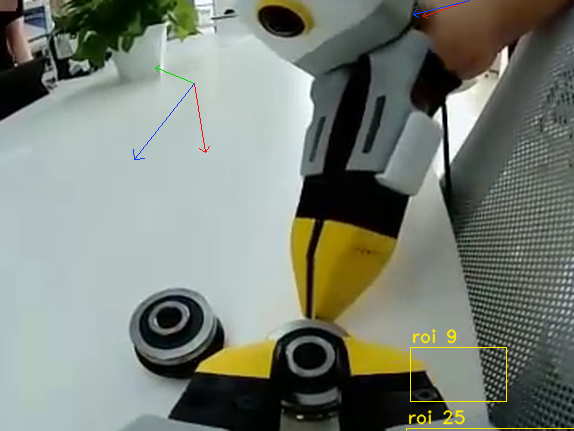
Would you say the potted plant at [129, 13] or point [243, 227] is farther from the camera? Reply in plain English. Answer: The potted plant at [129, 13] is deeper.
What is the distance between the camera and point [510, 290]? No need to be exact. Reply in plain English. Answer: I'd say 15 centimetres.
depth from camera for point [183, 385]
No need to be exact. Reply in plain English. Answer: About 13 centimetres.
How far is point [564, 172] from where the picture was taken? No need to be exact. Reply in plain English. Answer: Roughly 14 centimetres.
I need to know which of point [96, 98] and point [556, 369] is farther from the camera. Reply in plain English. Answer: Point [96, 98] is further.
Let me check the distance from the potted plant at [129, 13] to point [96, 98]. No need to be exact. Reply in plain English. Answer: Around 20 centimetres.
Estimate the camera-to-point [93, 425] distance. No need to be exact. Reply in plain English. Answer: It's roughly 11 centimetres from the lens.
